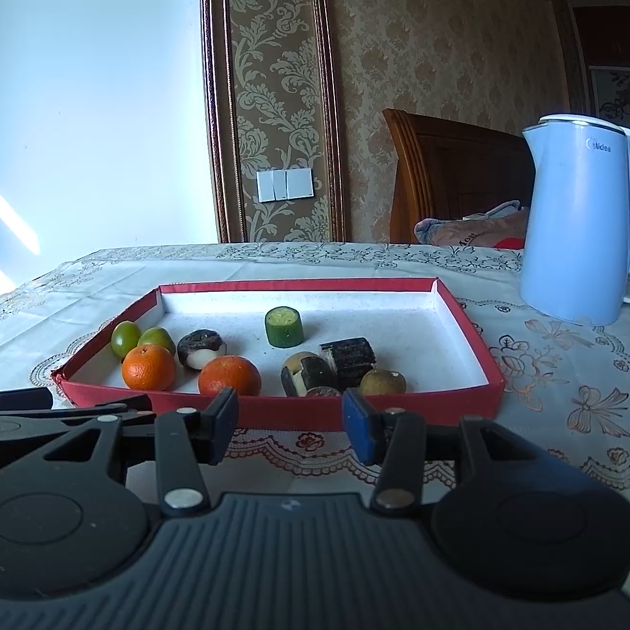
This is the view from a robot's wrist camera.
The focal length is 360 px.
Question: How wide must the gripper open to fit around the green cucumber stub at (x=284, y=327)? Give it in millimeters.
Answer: Approximately 32 mm.

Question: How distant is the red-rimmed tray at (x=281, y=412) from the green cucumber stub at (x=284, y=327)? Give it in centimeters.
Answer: 10.8 cm

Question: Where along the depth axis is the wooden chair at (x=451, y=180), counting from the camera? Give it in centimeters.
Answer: I'd estimate 121.8 cm.

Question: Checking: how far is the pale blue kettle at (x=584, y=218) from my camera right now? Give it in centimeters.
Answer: It's 28.4 cm away.

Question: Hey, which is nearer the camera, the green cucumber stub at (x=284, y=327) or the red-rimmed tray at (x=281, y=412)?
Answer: The red-rimmed tray is closer.

